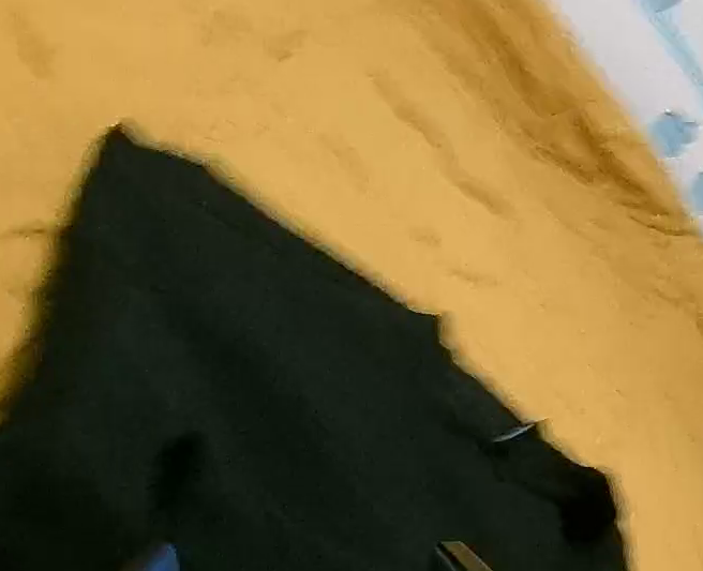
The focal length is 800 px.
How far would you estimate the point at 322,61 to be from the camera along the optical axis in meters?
0.684

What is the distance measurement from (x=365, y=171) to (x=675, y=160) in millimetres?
1429

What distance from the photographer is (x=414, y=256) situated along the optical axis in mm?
551

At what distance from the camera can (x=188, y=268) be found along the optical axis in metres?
0.289

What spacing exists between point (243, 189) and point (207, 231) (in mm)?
48

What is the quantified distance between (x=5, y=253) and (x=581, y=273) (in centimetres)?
104.9

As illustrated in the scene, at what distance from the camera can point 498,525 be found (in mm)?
385

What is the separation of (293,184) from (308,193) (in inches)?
0.56

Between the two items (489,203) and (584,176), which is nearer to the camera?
(489,203)

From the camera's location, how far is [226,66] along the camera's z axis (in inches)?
18.05

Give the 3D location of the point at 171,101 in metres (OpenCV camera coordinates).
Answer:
(-0.084, -0.089, 0.371)

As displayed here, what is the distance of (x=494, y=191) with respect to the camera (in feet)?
3.244

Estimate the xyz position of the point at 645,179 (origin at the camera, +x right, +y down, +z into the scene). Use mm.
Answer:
(586, -220, 1526)

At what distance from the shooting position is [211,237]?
315 millimetres

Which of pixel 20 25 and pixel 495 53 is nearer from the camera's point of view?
pixel 20 25

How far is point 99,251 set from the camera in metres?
0.249

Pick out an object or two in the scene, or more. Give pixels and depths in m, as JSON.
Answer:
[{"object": "black garment", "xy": [220, 382], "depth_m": 0.267}]

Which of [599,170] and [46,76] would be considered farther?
[599,170]
